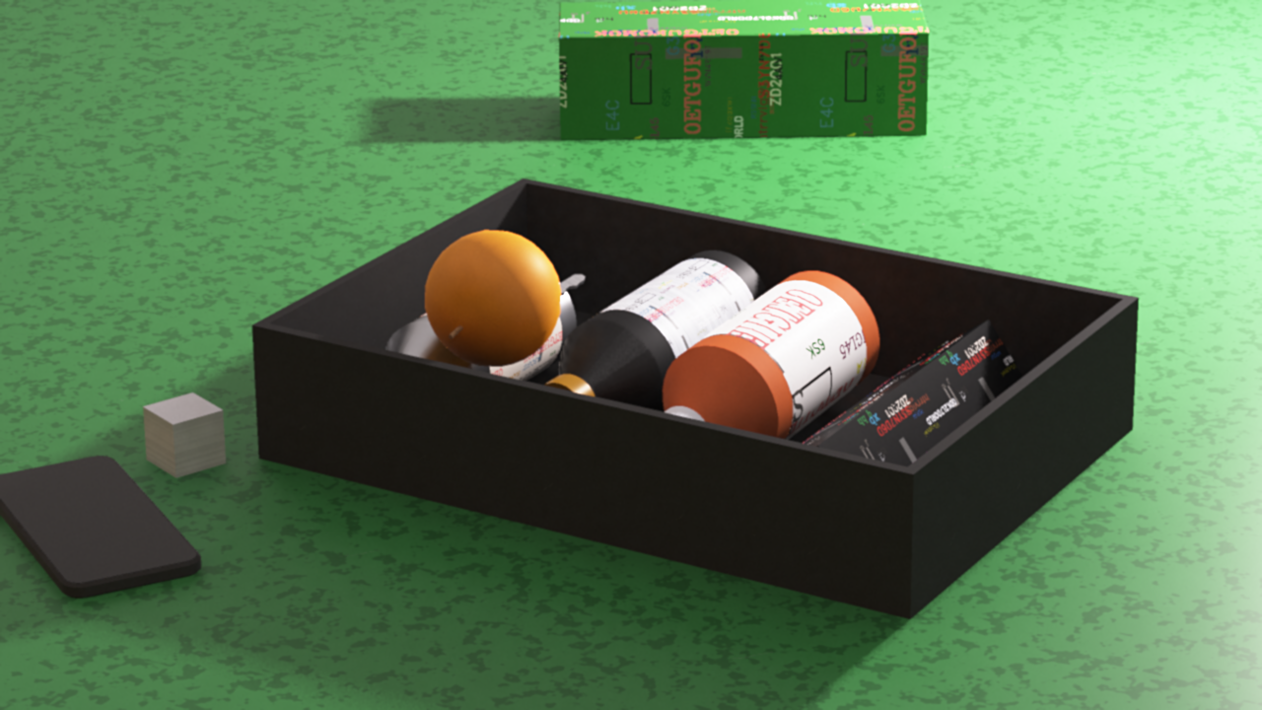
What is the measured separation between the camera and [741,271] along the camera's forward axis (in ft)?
6.472

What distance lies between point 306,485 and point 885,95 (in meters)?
0.639

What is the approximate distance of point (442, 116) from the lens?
2422 mm

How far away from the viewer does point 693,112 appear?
2368mm

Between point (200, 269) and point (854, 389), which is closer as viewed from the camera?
point (854, 389)

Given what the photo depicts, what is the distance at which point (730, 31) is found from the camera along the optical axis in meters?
2.355

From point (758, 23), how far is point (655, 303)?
496 millimetres

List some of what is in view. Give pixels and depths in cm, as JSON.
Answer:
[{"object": "bottle", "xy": [778, 359], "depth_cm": 184.6}, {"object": "block", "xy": [184, 435], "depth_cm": 187.8}]

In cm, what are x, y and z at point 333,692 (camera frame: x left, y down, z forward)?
(13.5, 15.4, 165.9)

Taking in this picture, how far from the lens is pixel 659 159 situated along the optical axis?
92.08 inches

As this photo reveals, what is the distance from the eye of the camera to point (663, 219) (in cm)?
203.3

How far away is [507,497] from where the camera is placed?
1.826 m

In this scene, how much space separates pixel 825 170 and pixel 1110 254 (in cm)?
22.5

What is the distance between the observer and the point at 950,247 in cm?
218.5

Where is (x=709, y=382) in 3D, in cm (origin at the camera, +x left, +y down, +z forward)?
(-3.9, 1.4, 182.8)

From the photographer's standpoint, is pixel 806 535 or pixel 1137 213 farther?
pixel 1137 213

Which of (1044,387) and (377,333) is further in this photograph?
(377,333)

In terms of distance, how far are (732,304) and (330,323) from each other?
0.703 ft
